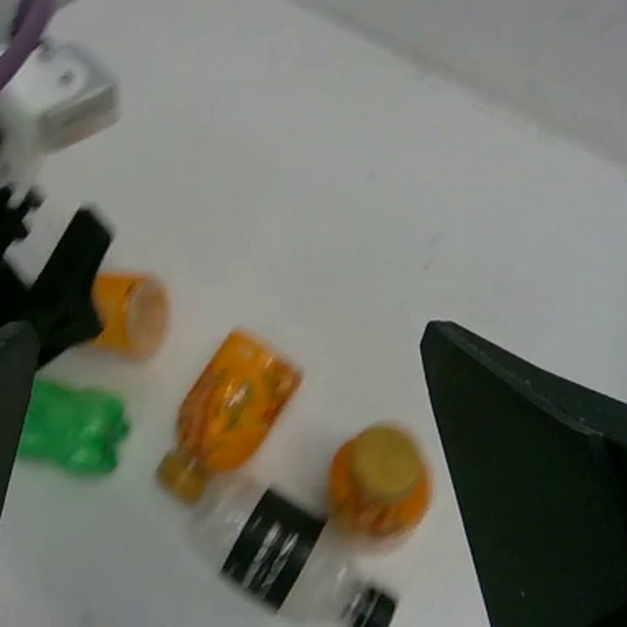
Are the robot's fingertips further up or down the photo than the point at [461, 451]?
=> up
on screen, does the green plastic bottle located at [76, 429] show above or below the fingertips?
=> below
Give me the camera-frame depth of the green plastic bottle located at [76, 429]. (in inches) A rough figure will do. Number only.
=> 18
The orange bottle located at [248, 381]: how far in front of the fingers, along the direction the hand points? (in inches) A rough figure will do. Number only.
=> 5
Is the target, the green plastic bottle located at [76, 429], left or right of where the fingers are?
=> left
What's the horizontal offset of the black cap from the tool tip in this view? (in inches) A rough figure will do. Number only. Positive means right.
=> 4
